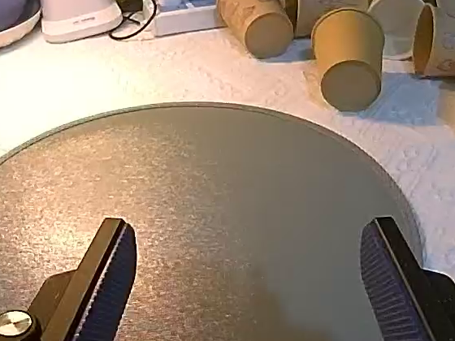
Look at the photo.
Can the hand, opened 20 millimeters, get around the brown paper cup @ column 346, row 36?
Nope
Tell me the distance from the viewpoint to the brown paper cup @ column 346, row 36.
Around 17 inches
